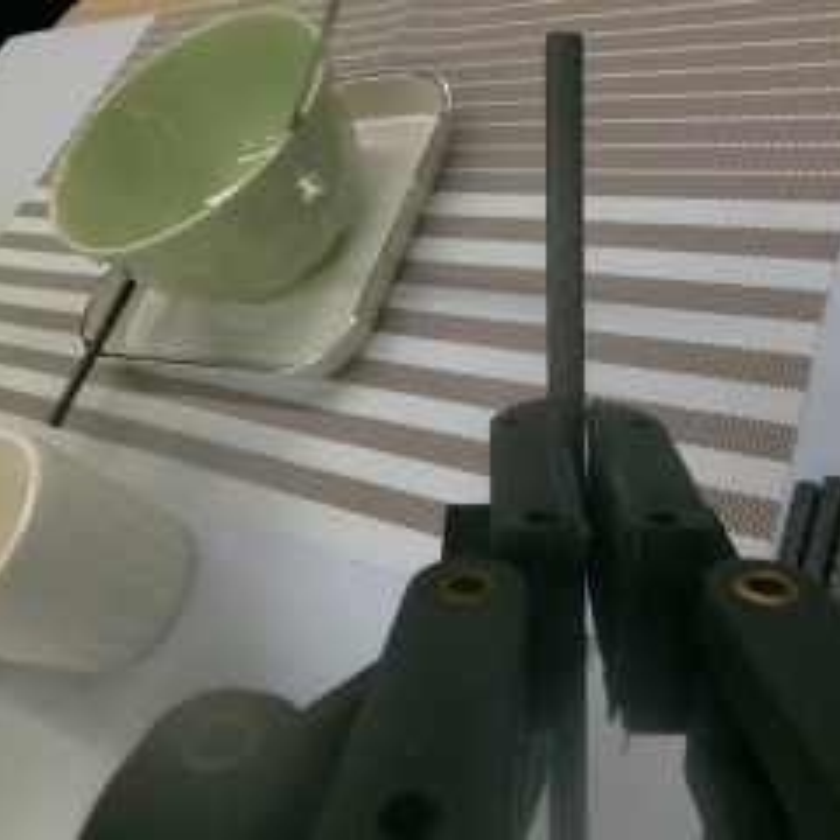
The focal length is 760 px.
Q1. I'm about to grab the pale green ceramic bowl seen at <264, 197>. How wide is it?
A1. 11.3 centimeters

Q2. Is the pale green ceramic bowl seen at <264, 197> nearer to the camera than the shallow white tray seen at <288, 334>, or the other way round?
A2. The pale green ceramic bowl

